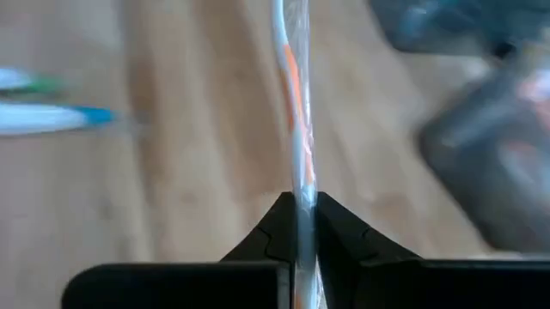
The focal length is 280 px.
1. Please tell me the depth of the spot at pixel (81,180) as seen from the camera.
12.9 centimeters.
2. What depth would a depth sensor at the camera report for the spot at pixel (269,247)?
6.3 centimeters.
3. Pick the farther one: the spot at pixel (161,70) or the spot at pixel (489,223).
The spot at pixel (489,223).
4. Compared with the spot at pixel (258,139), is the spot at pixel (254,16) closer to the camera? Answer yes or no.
No.
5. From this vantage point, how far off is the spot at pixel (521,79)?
23.1 centimeters.
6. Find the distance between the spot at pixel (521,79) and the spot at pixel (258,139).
22.9 centimeters.
